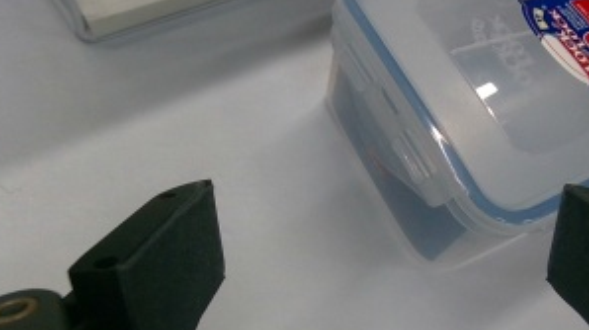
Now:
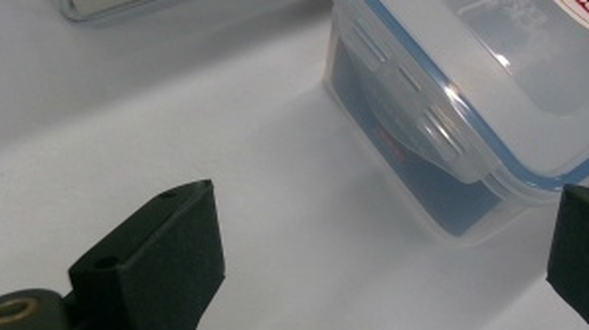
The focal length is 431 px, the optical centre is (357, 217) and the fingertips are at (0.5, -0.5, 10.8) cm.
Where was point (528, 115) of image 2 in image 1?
[500, 149]
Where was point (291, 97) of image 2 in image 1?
[294, 114]
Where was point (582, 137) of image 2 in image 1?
[555, 173]
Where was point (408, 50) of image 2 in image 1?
[392, 75]
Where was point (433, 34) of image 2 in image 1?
[420, 65]
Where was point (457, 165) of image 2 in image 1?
[425, 187]
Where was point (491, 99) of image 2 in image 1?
[464, 129]
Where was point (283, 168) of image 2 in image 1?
[282, 182]
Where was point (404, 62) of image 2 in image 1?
[388, 86]
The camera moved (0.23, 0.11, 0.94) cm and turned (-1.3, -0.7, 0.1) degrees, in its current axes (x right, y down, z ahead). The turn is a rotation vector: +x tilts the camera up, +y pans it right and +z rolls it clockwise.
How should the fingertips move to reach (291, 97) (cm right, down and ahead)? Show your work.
Match in image 1: (294, 114)
Lens distortion: small
Corrected for the turn = (294, 114) rotated by (1.3, 0.7, -0.1) degrees = (299, 104)
Shift in x = 299 - 291 = 8 px, too small to triangulate
Depth: about 20.6 cm
Right of the camera = (x - centre x) * depth / focal length = (291 - 357) * 20.6 / 431 = -3.2 cm
Down from the camera = (y - centre y) * depth / focal length = (97 - 217) * 20.6 / 431 = -5.7 cm
Offset = (right, down, depth) - fingertips = (-3.2, -5.7, 20.6) - (0.5, -0.5, 10.8) = (-3.7, -5.2, 9.8) cm
Between the fingers? no
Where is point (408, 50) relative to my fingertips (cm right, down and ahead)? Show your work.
Match in image 1: (392, 75)
Lens distortion: small
Corrected for the turn = (392, 75) rotated by (1.3, 0.7, -0.1) degrees = (397, 64)
Shift in y = 64 - 50 = 14 px
Pixels from centre = 64 - 217 = -153 px
Depth = (focal length * move down - pixels from centre * move ahead) / shift = (431 * 0.11 - (-153) * 0.94) / 14 = (47.41 - (-143.82)) / 14 = 191.23 / 14 = 13.7 cm
Right of the camera = (x - centre x) * depth / focal length = (408 - 357) * 13.7 / 431 = 1.6 cm
Down from the camera = (y - centre y) * depth / focal length = (50 - 217) * 13.7 / 431 = -5.3 cm
Offset = (right, down, depth) - fingertips = (1.6, -5.3, 13.7) - (0.5, -0.5, 10.8) = (1.1, -4.8, 2.9) cm
Between the fingers? no
